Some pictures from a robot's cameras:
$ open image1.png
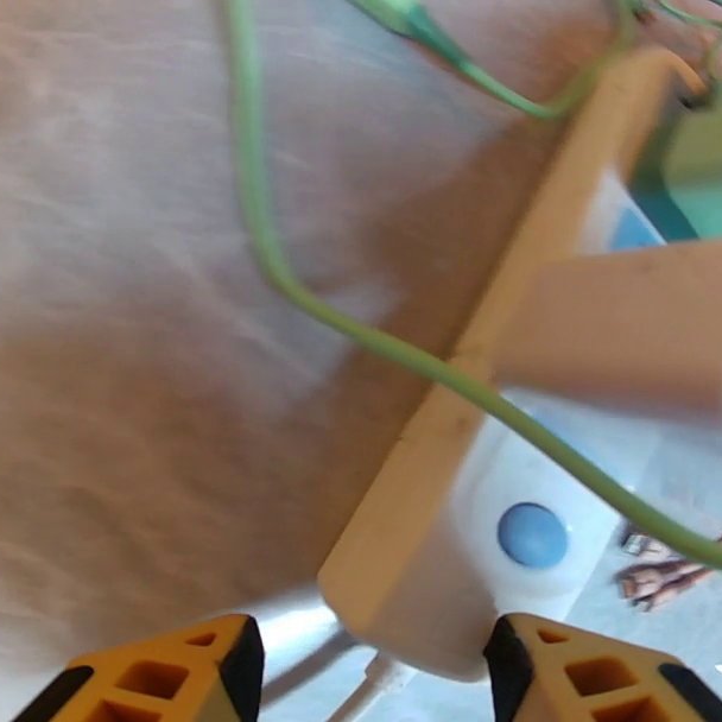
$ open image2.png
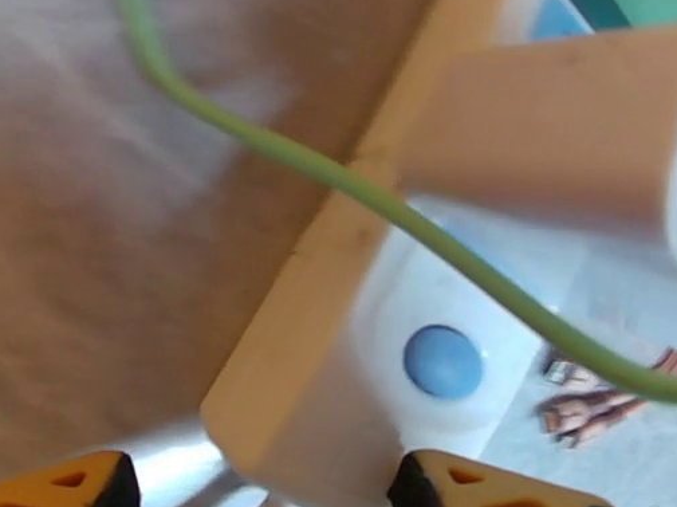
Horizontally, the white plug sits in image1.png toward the right.
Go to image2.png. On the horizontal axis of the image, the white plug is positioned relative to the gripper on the right.
